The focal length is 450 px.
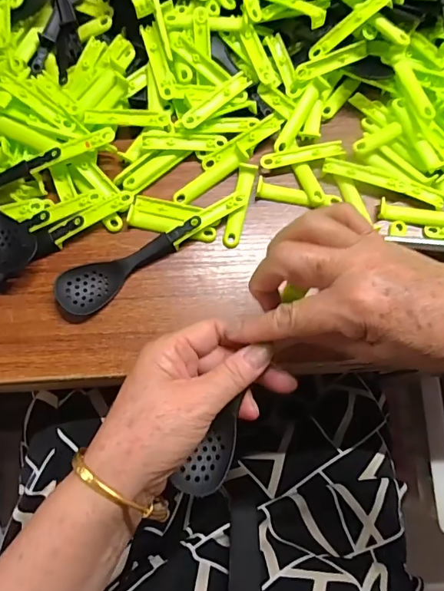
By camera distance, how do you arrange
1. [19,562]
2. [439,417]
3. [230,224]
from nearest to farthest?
[19,562] < [230,224] < [439,417]

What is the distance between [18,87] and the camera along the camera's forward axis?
0.391m

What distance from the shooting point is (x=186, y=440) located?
25.7 cm

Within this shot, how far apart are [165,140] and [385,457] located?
40.6 centimetres

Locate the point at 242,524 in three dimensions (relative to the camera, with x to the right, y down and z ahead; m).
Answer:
(0.017, 0.196, 0.379)

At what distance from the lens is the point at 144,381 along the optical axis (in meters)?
0.274

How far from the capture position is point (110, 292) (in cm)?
36.9

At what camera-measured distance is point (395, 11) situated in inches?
16.44

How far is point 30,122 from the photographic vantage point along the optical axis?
0.386 meters

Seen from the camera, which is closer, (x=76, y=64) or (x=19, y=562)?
(x=19, y=562)

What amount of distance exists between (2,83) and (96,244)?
0.164m

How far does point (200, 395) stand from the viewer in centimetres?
26.6

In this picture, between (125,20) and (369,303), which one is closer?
(369,303)

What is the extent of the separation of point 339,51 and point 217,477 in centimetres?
37.9

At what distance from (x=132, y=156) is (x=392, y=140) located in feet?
0.771

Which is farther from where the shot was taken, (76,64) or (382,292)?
(76,64)

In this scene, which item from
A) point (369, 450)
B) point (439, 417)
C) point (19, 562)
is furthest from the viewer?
point (439, 417)

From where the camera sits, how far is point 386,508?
459 mm

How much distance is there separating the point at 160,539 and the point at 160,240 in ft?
0.862

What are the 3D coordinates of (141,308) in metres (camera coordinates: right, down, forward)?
(-0.066, 0.011, 0.367)

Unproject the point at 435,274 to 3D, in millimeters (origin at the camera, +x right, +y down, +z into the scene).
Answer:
(124, -12, 265)

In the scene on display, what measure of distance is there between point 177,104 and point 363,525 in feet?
1.454

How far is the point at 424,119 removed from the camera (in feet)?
1.307
